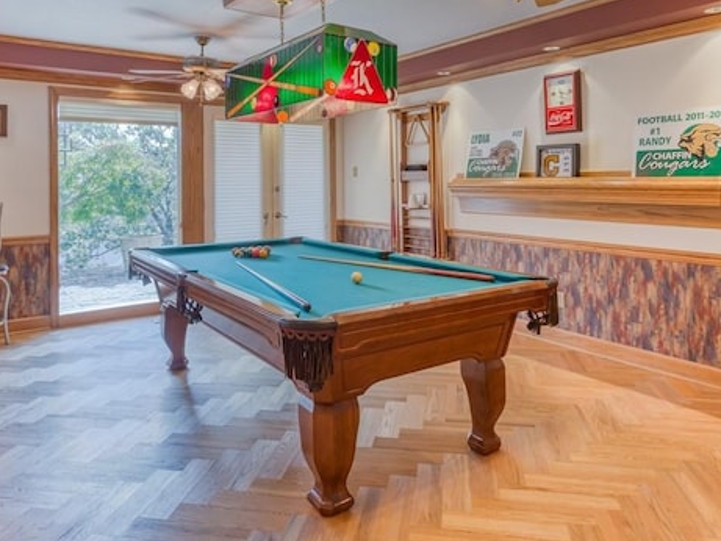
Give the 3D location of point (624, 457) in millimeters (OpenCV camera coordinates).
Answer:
(1261, 890, 2729)

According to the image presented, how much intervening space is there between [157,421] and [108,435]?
0.84ft

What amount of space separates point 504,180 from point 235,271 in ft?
8.22

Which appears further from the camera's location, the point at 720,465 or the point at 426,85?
the point at 426,85

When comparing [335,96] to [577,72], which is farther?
[577,72]

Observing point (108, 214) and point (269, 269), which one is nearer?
point (269, 269)

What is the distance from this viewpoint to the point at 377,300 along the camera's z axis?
7.82 feet

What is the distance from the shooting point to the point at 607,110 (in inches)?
160

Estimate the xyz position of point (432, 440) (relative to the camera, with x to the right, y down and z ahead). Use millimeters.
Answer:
(372, 872, 2966)

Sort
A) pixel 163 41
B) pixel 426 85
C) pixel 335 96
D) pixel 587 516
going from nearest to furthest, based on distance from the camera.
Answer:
pixel 587 516, pixel 335 96, pixel 163 41, pixel 426 85

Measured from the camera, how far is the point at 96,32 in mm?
4415

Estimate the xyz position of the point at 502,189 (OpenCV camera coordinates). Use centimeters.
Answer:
(118, -67, 471)

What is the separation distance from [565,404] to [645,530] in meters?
1.25

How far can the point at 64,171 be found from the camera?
5.36 meters

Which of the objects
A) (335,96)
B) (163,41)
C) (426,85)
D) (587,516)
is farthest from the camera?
(426,85)

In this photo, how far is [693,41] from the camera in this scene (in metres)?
3.53

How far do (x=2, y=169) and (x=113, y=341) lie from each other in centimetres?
180

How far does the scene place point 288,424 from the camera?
10.4ft

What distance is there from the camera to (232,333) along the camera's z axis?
2973 millimetres

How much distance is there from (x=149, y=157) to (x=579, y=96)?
408 centimetres

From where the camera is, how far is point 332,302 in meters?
2.42

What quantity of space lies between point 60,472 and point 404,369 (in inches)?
64.6

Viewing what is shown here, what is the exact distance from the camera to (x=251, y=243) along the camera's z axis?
4.41 metres
